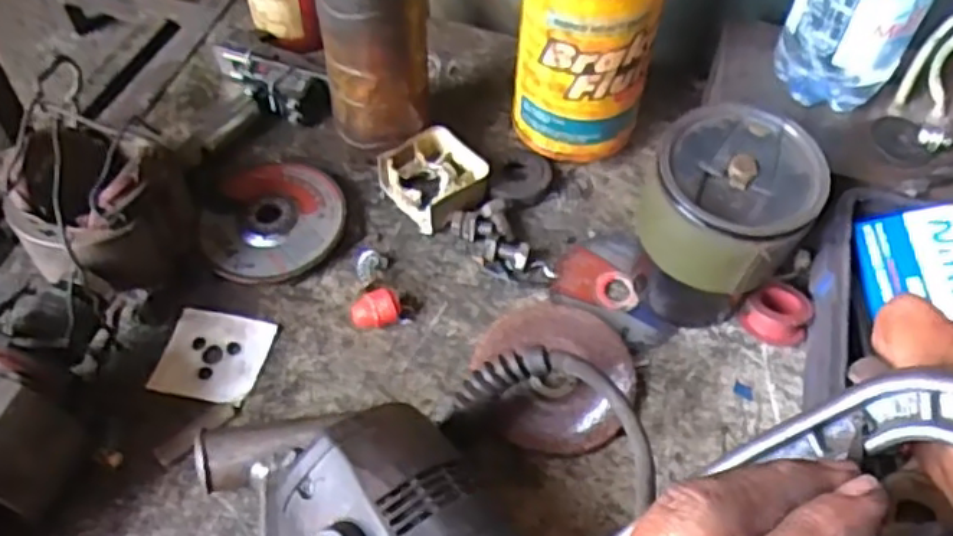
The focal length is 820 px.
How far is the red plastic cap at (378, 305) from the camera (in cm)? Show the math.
Edge pixels: (350, 308), (401, 308)
Actual span: about 3.1 cm
Span in the image = 401 - 350 = 51 px
Distance from the camera = focal length * actual span / span in the image = 820 * 3.1 / 51 = 49.8 cm
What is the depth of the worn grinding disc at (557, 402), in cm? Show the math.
Edge pixels: (469, 368), (635, 368)
Actual span: about 9.5 cm
Span in the image = 635 - 469 = 166 px
Distance from the camera = focal length * actual span / span in the image = 820 * 9.5 / 166 = 46.9 cm
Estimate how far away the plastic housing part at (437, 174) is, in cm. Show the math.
Edge pixels: (398, 209), (479, 154)
Actual span: about 6.4 cm
Span in the image = sqrt((479 - 398)^2 + (209 - 154)^2) = 98 px
Distance from the camera = focal length * actual span / span in the image = 820 * 6.4 / 98 = 53.6 cm
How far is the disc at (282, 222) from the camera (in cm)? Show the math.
Edge pixels: (199, 222), (345, 222)
Actual span: about 9.4 cm
Span in the image = 345 - 199 = 146 px
Distance from the camera = focal length * actual span / span in the image = 820 * 9.4 / 146 = 52.8 cm
